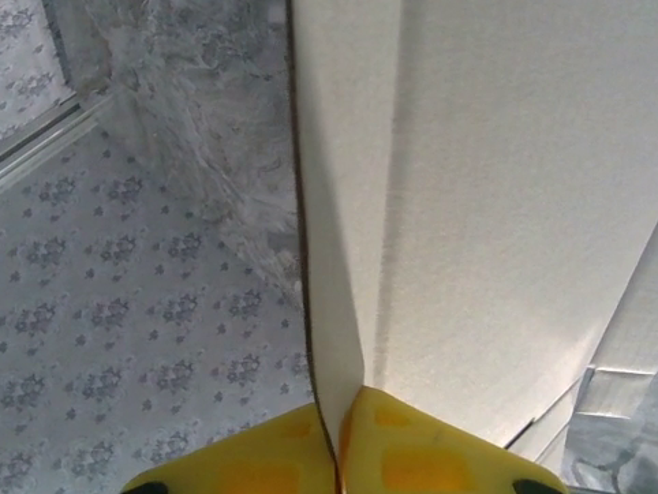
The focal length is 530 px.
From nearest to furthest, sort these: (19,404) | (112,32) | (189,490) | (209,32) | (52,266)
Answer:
(189,490)
(209,32)
(112,32)
(19,404)
(52,266)

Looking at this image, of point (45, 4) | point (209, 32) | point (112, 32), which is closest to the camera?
point (209, 32)

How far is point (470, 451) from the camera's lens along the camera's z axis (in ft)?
0.234

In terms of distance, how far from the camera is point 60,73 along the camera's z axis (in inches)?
26.43

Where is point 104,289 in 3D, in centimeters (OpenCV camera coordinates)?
(-29.2, 5.6, 69.8)

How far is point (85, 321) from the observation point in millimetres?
681

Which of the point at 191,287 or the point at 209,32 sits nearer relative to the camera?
the point at 209,32

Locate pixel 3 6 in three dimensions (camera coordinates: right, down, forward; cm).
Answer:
(-32.6, -24.1, 52.1)

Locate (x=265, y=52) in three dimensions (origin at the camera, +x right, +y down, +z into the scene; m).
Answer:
(-0.042, -0.129, 0.348)

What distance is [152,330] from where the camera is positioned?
0.698 meters

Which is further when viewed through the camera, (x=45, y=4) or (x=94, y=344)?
(x=94, y=344)

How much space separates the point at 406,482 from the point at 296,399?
0.668m

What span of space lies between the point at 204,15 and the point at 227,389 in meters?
0.483

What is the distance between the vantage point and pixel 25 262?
2.236ft

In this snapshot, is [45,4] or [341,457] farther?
[45,4]

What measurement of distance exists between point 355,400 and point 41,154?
0.761 m

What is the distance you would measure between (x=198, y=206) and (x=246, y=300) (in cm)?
15.0

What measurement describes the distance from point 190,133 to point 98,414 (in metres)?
0.369

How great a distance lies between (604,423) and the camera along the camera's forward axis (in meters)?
0.395

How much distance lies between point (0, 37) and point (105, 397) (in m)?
0.426

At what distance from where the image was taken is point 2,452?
0.618 m

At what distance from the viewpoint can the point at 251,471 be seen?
74mm

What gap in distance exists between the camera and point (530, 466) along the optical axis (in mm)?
67
